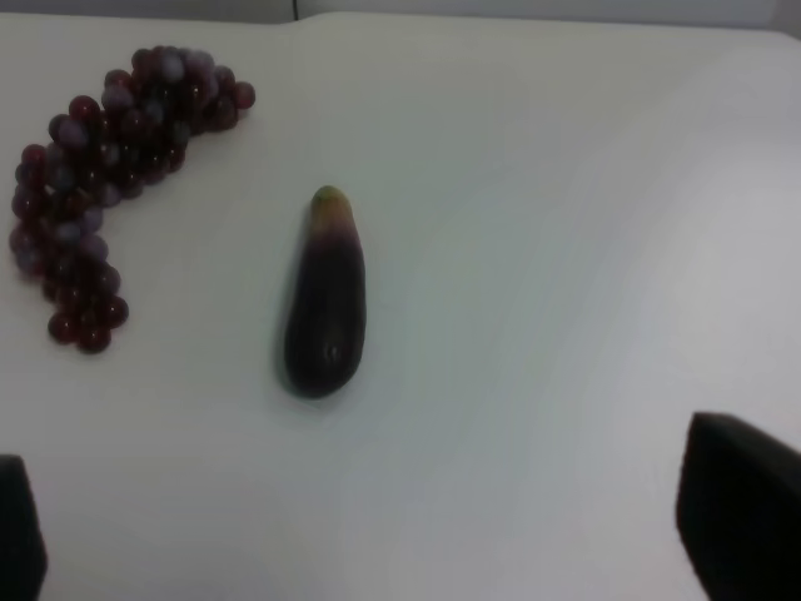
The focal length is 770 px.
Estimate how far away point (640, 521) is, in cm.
39.1
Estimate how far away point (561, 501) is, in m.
0.395
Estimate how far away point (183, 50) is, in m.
0.513
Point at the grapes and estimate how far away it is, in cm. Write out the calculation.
Pixel: (107, 175)
Endpoints: (41, 291), (184, 49)
Span in the image = √((184 - 41)² + (291 - 49)²) = 281 px
Actual span ≈ 18.3 cm
Depth = focal length · actual span / span in the image = 770 · 18.3 / 281 = 50.1 cm
